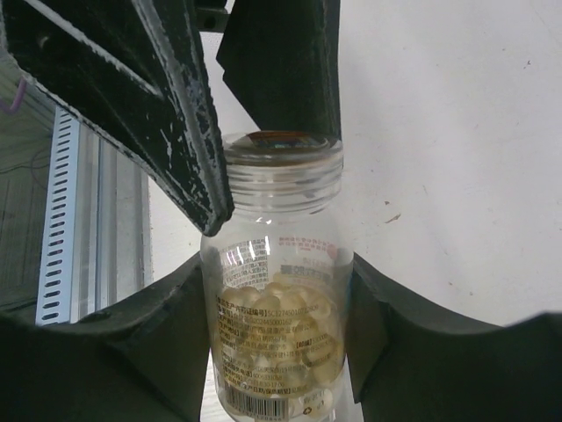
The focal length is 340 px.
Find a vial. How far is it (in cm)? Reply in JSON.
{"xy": [277, 264], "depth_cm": 10.0}
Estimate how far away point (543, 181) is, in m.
0.295
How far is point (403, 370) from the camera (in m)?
0.070
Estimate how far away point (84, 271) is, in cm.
34.7
